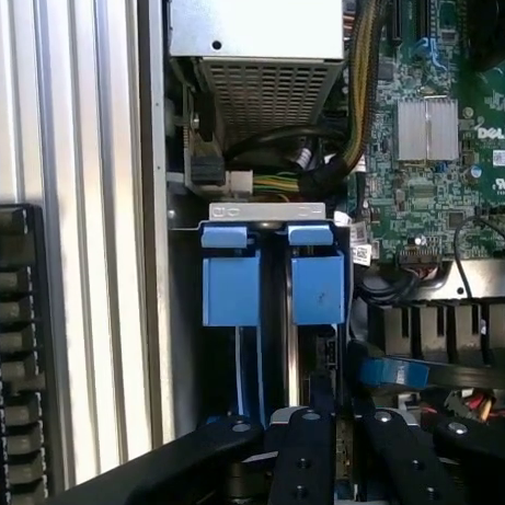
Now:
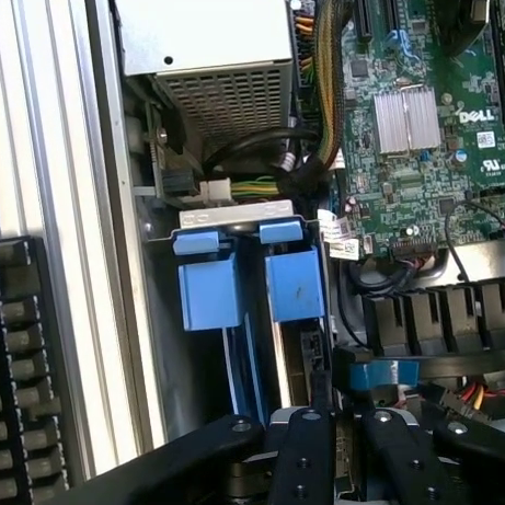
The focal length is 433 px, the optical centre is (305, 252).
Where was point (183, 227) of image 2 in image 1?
[212, 219]
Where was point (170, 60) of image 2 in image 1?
[218, 45]
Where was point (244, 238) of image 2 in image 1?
[268, 235]
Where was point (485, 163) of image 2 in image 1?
[498, 181]
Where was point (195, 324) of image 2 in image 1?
[214, 320]
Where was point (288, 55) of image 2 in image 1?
[340, 55]
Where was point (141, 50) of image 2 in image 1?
[190, 31]
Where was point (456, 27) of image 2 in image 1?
[488, 43]
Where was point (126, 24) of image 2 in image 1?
[177, 1]
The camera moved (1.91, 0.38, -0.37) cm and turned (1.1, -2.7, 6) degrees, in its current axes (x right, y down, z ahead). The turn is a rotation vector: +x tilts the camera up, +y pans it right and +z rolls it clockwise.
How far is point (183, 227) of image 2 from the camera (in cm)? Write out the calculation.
In image 1: (212, 219)
Lens distortion: small
Without the rotation = (212, 219) rotated by (-1.1, 2.7, -6) degrees = (231, 236)
Disparity in x = 231 - 183 = 48 px
Pixels from centre = 231 - 305 = -74 px
Depth = (focal length × move right - pixels from centre × move ahead) / disparity = (433 × 1.91 - (-74) × (-0.37)) / 48 = (827.03 - 27.38) / 48 = 799.65 / 48 = 16.7 cm
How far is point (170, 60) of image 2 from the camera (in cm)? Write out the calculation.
In image 1: (218, 45)
Lens distortion: small
Without the rotation = (218, 45) rotated by (-1.1, 2.7, -6) degrees = (219, 66)
Disparity in x = 219 - 170 = 49 px
Pixels from centre = 219 - 305 = -86 px
Depth = (focal length × move right - pixels from centre × move ahead) / disparity = (433 × 1.91 - (-86) × (-0.37)) / 49 = (827.03 - 31.82) / 49 = 795.21 / 49 = 16.2 cm
